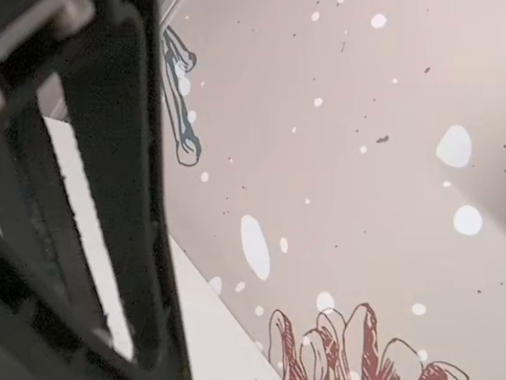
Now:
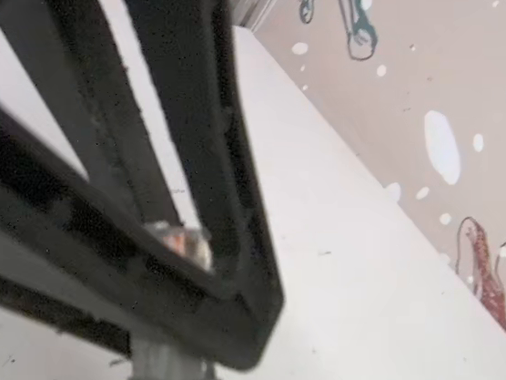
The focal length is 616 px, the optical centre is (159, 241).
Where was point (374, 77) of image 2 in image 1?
[198, 181]
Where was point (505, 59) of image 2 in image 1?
[303, 176]
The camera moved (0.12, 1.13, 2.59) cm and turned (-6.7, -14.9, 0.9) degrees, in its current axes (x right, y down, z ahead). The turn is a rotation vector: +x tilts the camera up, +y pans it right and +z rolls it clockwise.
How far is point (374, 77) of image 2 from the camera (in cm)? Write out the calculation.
In image 1: (198, 181)
Lens distortion: small, but non-square pixels can throw off triangulation
Estimated depth ≈ 60.8 cm
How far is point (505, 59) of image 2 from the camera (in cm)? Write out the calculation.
In image 1: (303, 176)
Lens distortion: small, but non-square pixels can throw off triangulation
Estimated depth ≈ 52.0 cm
